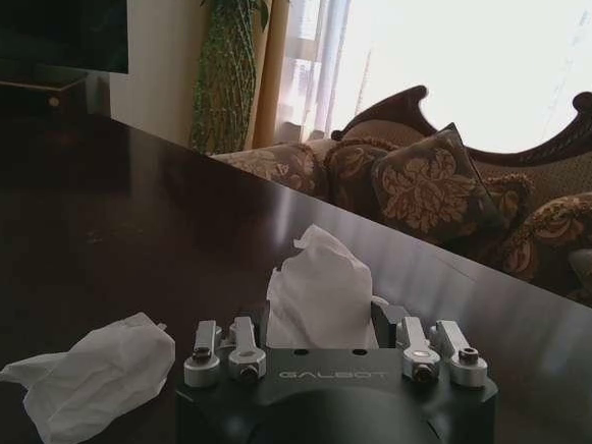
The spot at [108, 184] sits 42.5 cm from the camera.
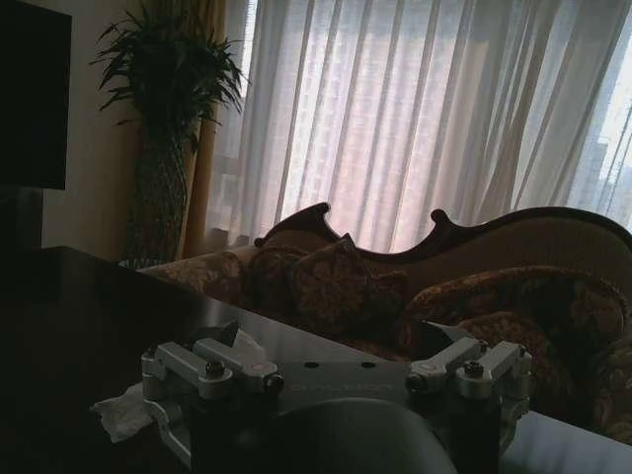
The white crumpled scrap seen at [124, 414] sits 36.0 cm from the camera.
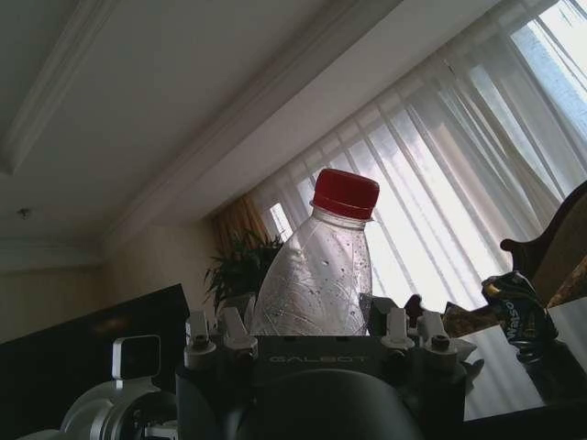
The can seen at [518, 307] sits 47.3 cm from the camera.
